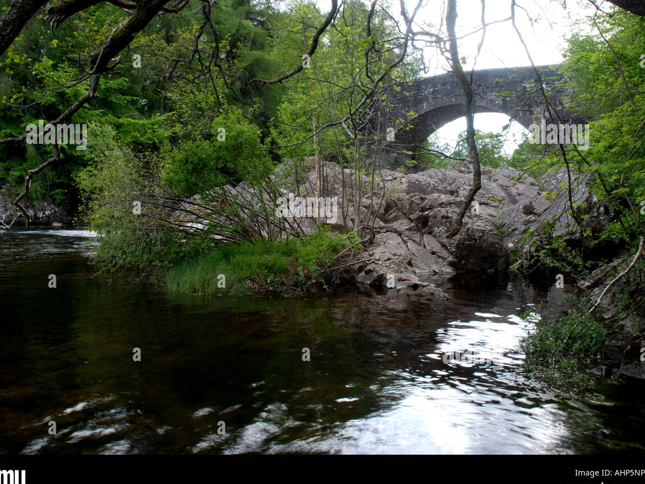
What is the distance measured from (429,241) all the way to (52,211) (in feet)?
80.2

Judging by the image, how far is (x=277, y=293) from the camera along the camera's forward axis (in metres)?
12.5

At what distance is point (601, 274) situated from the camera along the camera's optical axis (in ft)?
31.1

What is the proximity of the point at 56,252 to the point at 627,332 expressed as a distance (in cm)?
1845

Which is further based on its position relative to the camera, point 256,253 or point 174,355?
point 256,253

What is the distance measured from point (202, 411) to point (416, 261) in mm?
11459

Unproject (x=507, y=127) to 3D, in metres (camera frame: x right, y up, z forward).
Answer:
(1.74, 1.08, 4.63)

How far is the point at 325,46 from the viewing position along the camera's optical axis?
1532 centimetres

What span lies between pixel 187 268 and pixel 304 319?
465 cm

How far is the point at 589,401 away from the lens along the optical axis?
227 inches

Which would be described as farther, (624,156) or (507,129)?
(624,156)

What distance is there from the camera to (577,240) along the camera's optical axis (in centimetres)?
1276

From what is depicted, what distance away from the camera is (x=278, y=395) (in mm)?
5737

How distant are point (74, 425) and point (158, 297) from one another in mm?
6892

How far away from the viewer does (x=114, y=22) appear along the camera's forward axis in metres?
14.7

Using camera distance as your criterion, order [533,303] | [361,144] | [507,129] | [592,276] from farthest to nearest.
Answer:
1. [361,144]
2. [533,303]
3. [592,276]
4. [507,129]

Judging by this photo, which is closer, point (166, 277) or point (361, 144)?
point (166, 277)

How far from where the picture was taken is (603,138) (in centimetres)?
735

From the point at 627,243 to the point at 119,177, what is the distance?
12.5m

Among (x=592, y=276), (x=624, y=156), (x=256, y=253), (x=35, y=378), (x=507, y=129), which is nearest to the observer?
(x=507, y=129)

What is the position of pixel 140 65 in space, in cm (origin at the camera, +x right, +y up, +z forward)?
(-335, 324, 874)

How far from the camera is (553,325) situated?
25.2 ft

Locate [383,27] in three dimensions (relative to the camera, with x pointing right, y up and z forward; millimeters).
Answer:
(1542, 5432, 12266)
